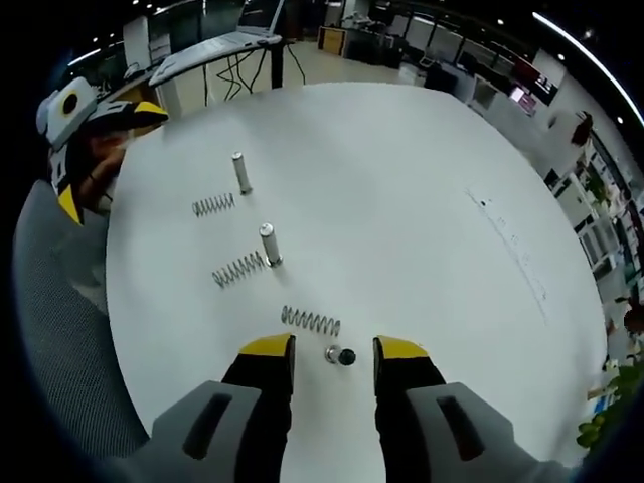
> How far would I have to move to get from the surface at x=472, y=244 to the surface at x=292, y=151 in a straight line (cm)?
29.5 centimetres.
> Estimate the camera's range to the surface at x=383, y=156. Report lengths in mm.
313 millimetres.
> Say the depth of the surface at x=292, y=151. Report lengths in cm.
29.0 centimetres.
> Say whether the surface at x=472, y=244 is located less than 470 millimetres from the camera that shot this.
Yes.
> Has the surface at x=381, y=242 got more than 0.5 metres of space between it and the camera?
No.
